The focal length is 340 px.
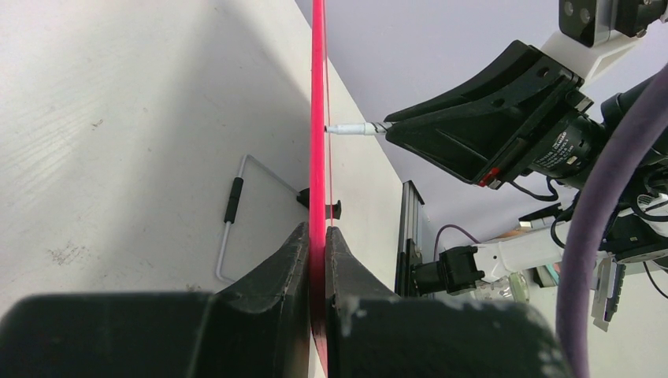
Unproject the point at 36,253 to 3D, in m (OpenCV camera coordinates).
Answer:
(-0.181, 0.037, 0.206)

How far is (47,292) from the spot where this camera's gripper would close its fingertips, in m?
0.182

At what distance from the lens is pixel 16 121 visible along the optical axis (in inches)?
8.58

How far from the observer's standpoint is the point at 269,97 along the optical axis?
482 mm

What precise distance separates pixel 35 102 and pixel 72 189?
64 mm

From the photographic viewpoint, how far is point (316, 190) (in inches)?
5.32

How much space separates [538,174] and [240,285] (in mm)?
974

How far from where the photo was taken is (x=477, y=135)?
254mm

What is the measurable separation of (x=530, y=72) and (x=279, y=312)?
0.253 meters

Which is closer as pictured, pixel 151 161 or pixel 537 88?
pixel 537 88

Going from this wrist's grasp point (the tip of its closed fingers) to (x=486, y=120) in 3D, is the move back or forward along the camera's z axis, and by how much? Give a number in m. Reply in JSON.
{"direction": "forward", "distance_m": 0.098}

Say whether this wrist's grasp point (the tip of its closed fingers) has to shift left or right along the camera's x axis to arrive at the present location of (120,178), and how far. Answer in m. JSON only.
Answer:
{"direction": "left", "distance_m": 0.160}

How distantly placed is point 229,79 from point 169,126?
0.128 metres

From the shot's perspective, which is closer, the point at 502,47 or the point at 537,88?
the point at 537,88

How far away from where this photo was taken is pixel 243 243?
35.5cm

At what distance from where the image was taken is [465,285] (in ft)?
2.089

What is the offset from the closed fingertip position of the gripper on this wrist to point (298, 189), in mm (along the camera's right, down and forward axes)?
(-41, -22, 323)

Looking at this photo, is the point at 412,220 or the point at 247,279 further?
the point at 412,220

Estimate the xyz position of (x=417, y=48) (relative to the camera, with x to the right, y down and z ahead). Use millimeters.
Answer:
(182, -307, 719)

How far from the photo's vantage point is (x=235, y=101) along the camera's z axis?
16.28 inches

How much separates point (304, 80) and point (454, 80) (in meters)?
0.359

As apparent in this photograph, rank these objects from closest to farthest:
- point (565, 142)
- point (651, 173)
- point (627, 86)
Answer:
point (565, 142) < point (651, 173) < point (627, 86)

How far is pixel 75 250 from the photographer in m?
0.224

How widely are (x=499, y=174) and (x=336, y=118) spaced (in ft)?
1.401

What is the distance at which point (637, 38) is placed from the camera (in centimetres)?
21.8

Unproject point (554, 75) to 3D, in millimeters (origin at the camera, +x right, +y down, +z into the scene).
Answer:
(148, -78, 224)

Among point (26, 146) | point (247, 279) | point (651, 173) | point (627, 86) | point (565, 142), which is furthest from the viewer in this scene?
point (627, 86)
